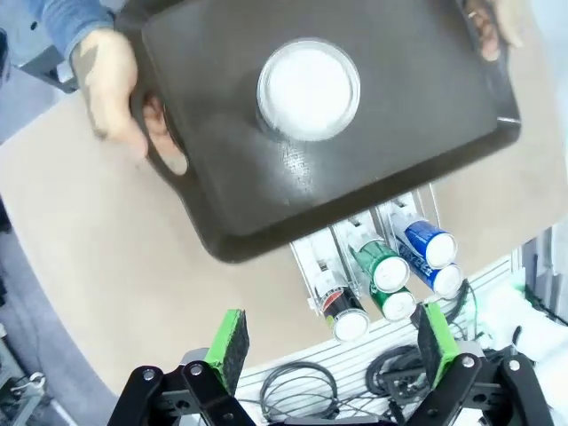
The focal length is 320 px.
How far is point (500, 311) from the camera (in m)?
0.696
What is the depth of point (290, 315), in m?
0.561
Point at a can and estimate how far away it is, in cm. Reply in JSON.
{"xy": [430, 241], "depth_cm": 39.4}
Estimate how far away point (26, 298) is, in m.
1.413
